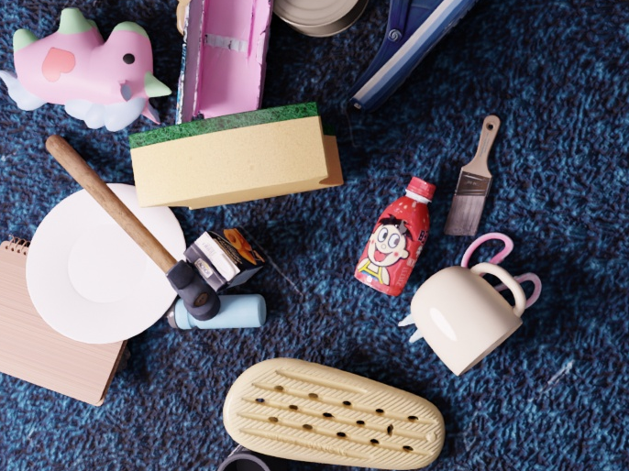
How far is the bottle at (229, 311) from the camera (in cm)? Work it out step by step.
Opposite edges: (166, 314), (266, 311)
Physical span ≈ 12.4 cm
Span in the image = sqrt((266 - 166)^2 + (314 - 311)^2) = 100 px
Focal length ≈ 840 px
Depth = focal length * physical span / span in the image = 840 * 12.4 / 100 = 104.2 cm
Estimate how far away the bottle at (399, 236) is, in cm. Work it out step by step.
Opposite edges: (425, 181), (374, 289)
Physical span ≈ 14.0 cm
Span in the image = sqrt((425 - 374)^2 + (289 - 181)^2) = 119 px
Depth = focal length * physical span / span in the image = 840 * 14.0 / 119 = 98.8 cm
